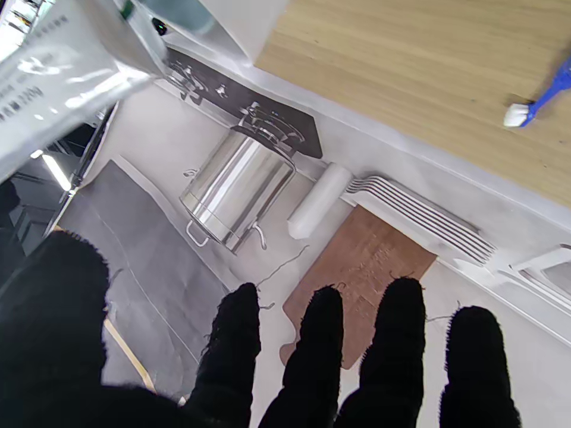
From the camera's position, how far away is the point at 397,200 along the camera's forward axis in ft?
1.83

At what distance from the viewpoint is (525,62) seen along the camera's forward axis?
0.23 meters

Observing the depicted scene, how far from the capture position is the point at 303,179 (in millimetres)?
716

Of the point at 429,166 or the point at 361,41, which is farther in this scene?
the point at 429,166

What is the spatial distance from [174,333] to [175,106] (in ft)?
1.90

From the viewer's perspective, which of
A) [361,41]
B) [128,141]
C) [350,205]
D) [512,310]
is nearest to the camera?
[361,41]

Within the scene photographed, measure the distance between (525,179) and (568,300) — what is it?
181 mm

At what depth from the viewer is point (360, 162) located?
61.7 centimetres

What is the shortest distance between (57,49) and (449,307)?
56.0 cm

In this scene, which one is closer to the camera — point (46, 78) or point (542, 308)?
point (46, 78)

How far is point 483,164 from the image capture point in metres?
0.47

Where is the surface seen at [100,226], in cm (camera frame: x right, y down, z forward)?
(-50.9, 3.6, 88.5)

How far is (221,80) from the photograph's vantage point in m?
0.82

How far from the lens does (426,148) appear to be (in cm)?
54.1

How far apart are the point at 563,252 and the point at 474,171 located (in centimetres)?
16.0

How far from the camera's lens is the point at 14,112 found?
0.13 m

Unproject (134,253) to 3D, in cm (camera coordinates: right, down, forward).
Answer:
(-38.7, 10.1, 82.1)

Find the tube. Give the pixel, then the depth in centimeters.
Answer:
(22, 96), 12.4 centimeters
